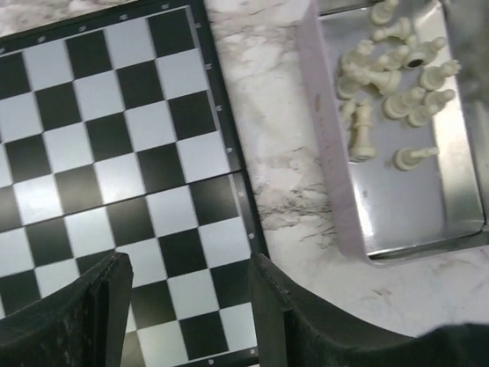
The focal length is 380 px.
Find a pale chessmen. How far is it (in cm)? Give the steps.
Pixel: (403, 101)
Opposite edges: (383, 111), (424, 97)
Size in the image = √((424 - 383)² + (111 - 97)²) = 43 px
True size ≈ 3.3 cm
Depth = focal length × true size / size in the image = 380 × 3.3 / 43 = 29.2 cm
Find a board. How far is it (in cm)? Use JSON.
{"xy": [50, 144], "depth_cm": 28.3}
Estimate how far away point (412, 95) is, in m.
0.288
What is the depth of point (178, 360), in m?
0.283
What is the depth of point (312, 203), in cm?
29.7
